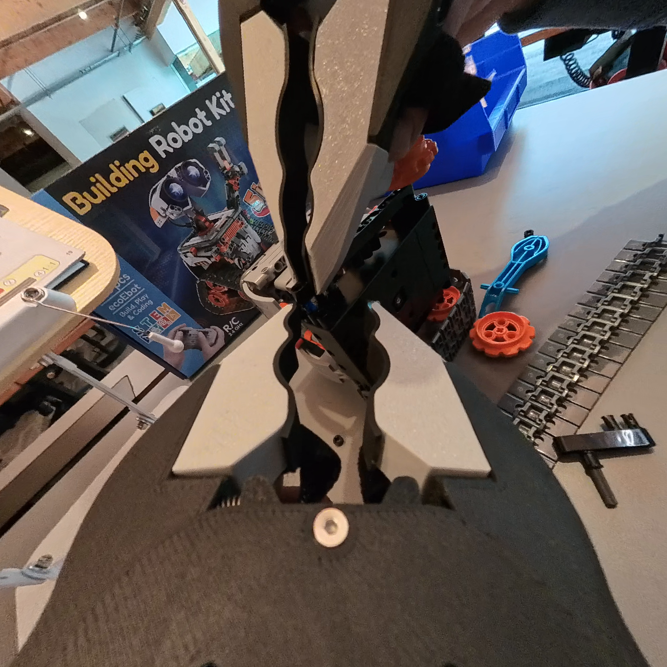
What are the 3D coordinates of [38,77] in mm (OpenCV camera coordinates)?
(-4783, -4147, 4530)

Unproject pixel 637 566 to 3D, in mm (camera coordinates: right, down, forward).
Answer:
(126, 97, 116)

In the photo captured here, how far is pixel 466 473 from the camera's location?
0.202ft

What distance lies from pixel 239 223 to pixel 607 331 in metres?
0.36

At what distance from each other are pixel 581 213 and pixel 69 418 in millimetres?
732

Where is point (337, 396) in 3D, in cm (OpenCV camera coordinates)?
(0.3, 5.5, 24.3)

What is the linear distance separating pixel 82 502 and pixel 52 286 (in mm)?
244

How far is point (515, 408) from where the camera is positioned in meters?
0.17

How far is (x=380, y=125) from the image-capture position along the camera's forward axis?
0.09 meters

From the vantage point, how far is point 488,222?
11.84 inches

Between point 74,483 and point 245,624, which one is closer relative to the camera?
point 245,624

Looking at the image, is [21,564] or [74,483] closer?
[21,564]

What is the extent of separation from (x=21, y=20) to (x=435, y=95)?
6.97m

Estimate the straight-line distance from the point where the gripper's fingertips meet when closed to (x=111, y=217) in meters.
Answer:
0.27

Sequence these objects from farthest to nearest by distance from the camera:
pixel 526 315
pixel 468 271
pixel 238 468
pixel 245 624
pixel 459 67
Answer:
pixel 468 271 > pixel 526 315 > pixel 459 67 > pixel 238 468 > pixel 245 624

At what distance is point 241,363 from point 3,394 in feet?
5.75

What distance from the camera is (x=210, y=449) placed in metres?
0.07

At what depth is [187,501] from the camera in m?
0.06

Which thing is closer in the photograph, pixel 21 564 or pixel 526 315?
pixel 526 315

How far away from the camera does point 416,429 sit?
0.233ft

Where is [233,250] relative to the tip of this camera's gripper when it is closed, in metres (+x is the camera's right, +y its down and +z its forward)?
(-0.124, -0.087, 0.195)

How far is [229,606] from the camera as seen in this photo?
0.04m

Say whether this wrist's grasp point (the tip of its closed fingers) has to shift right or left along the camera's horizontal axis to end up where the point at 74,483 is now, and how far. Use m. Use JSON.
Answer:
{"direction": "left", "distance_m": 0.310}

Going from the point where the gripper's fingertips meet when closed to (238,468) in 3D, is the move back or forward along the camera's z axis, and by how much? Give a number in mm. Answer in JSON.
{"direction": "back", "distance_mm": 89}

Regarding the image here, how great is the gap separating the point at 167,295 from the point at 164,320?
1.14 inches

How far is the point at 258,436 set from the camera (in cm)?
6.9

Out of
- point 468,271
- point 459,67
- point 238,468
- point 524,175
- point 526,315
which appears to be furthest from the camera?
point 524,175
